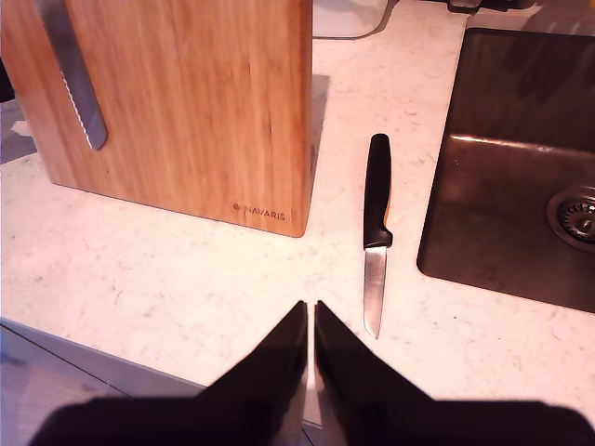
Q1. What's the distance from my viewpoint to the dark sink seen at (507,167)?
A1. 67.3 cm

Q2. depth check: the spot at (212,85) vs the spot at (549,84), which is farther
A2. the spot at (549,84)

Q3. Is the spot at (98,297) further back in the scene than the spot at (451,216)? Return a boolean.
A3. false

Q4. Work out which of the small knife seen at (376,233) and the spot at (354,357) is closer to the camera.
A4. the spot at (354,357)

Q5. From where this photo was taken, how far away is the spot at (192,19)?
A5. 29.0 cm

